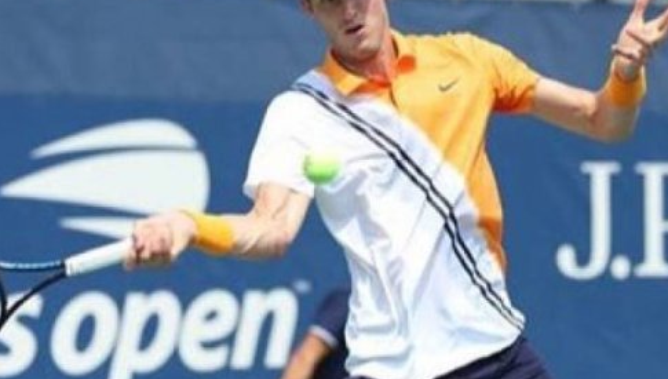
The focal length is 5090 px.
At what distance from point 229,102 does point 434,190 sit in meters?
5.53

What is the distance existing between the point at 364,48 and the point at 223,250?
1219mm

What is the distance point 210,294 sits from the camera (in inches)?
732

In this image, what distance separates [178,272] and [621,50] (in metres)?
5.55

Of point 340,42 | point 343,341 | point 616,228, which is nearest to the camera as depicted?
point 340,42

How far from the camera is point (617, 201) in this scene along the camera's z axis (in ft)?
66.0

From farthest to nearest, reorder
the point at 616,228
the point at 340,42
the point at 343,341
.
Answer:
the point at 616,228
the point at 343,341
the point at 340,42

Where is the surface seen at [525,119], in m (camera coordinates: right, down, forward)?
(0.74, -0.27, 19.71)

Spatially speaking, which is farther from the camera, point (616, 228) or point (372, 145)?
point (616, 228)

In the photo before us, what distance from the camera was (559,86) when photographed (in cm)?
1387

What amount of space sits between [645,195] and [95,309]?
301cm

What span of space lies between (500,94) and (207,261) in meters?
4.98

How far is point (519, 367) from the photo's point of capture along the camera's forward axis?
1341cm

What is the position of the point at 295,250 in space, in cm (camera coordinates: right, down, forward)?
(-14, 22, 1888)

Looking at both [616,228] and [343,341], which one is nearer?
[343,341]

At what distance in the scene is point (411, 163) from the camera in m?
13.2

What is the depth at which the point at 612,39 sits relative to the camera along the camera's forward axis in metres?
20.3

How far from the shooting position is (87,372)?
710 inches

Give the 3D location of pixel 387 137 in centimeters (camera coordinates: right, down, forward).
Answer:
(14, -14, 1322)

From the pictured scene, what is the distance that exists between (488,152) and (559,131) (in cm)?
54

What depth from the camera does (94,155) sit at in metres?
18.2

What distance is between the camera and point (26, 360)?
1781 centimetres

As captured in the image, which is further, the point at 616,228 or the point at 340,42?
the point at 616,228
